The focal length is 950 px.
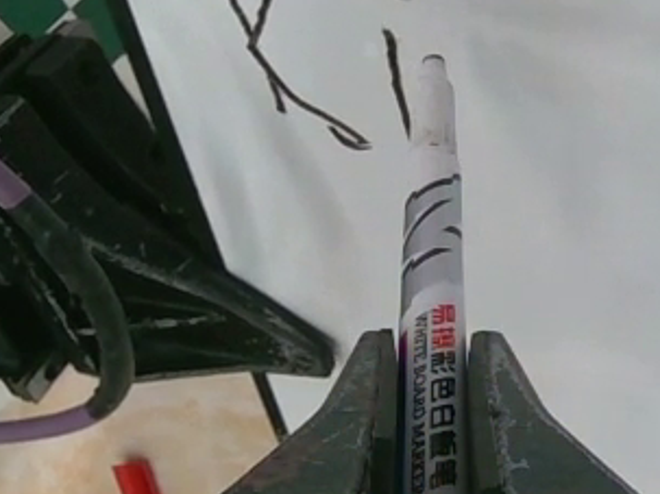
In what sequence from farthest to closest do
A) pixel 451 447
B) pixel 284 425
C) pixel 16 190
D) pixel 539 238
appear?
pixel 284 425
pixel 539 238
pixel 16 190
pixel 451 447

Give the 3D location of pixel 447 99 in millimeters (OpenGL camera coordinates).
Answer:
(22, 28, -175)

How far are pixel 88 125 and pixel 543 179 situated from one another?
0.133 m

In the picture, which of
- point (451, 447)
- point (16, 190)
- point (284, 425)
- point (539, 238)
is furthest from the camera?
point (284, 425)

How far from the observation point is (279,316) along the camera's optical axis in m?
0.292

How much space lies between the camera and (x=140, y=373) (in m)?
0.310

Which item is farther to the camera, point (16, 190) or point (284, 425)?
point (284, 425)

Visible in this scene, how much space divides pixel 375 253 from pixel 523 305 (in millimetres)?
43

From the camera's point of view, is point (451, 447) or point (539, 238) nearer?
point (451, 447)

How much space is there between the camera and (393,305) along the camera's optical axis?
0.274 m

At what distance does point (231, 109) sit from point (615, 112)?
9.6cm

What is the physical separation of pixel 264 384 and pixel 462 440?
0.758 feet

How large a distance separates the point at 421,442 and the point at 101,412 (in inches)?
7.32

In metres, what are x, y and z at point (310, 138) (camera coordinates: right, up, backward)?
(-0.004, 0.027, -0.236)

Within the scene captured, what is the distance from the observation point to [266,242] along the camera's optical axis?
274 millimetres

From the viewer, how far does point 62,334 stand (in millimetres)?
305

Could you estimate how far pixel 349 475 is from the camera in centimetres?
8.8

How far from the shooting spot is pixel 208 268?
288 millimetres

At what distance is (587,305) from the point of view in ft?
0.791

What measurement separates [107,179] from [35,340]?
6.0cm

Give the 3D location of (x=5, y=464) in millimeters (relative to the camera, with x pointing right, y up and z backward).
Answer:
(-154, -105, -485)

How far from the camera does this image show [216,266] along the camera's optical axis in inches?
11.42
